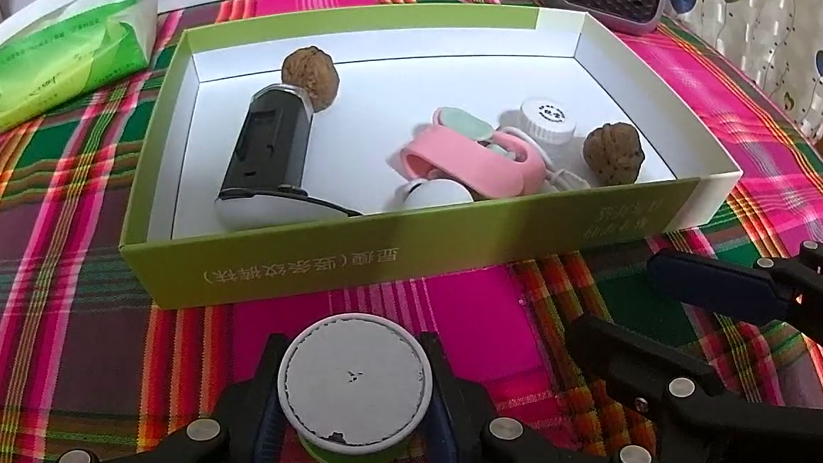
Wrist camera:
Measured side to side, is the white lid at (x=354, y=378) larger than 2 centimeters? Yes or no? Yes.
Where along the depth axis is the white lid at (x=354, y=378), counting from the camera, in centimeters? Roughly 9.3 centimeters from the viewpoint.
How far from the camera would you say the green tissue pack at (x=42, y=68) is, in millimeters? Approximately 218 millimeters.
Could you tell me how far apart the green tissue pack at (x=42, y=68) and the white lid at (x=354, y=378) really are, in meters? Approximately 0.277 meters.
